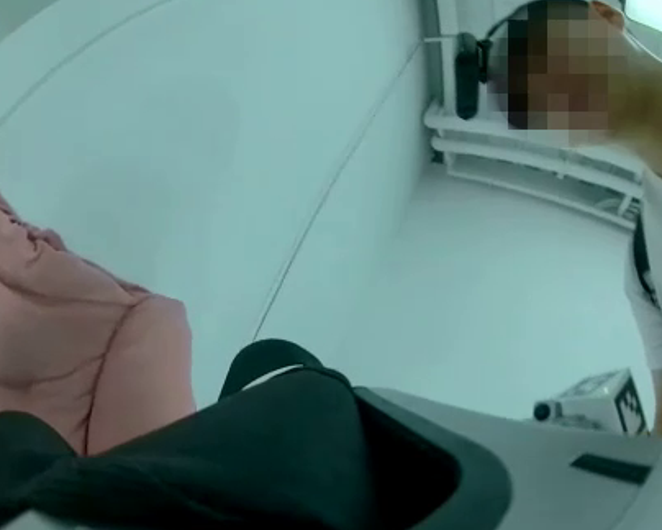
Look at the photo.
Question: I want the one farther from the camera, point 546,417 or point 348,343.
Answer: Of point 546,417 and point 348,343, the one with the larger depth is point 348,343.

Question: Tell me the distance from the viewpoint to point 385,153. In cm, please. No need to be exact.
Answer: The image puts point 385,153 at a depth of 116cm.

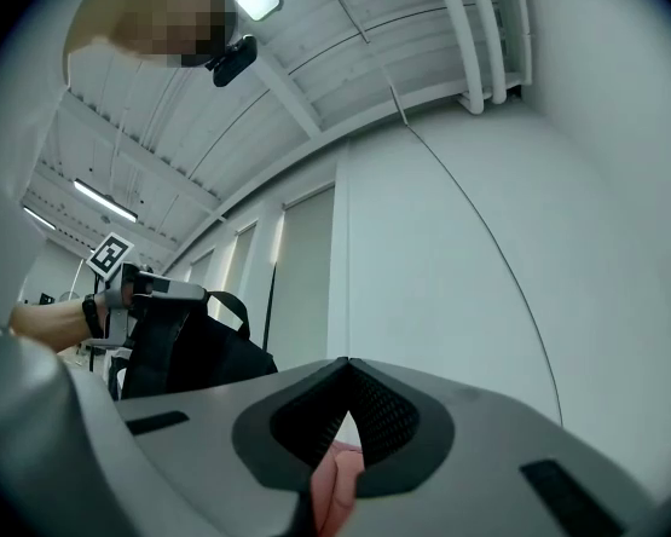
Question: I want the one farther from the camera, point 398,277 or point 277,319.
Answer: Of point 398,277 and point 277,319, the one with the larger depth is point 277,319.

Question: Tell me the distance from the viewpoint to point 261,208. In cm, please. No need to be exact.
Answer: The image puts point 261,208 at a depth of 172cm.

